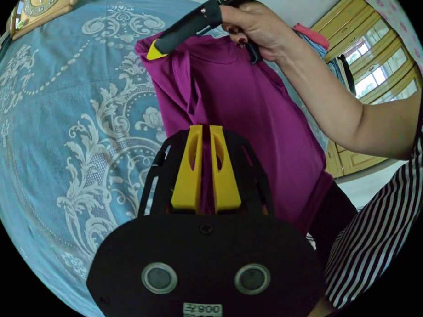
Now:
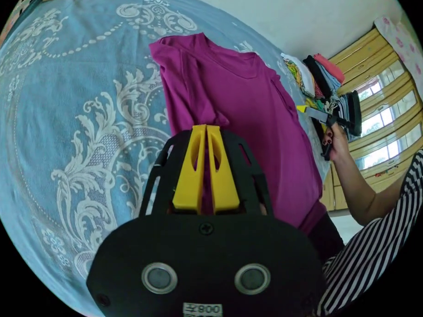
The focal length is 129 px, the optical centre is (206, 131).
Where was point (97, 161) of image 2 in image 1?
[92, 180]
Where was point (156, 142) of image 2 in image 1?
[141, 150]
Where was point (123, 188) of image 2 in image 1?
[120, 200]
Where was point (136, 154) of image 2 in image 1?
[125, 165]
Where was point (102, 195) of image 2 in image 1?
[103, 210]
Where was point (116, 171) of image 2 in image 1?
[110, 186]
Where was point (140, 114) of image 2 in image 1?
[121, 126]
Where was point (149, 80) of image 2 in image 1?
[123, 90]
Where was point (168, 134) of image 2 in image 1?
[152, 139]
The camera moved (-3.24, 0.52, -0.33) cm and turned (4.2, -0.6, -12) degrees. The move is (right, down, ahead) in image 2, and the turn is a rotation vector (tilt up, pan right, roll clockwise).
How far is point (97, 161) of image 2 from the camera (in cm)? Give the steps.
Match in image 1: (92, 180)
Lens distortion: too large to triangulate
Depth ≈ 15.3 cm
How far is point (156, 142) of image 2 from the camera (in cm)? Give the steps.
Match in image 1: (141, 150)
Lens distortion: too large to triangulate
Depth ≈ 21.6 cm
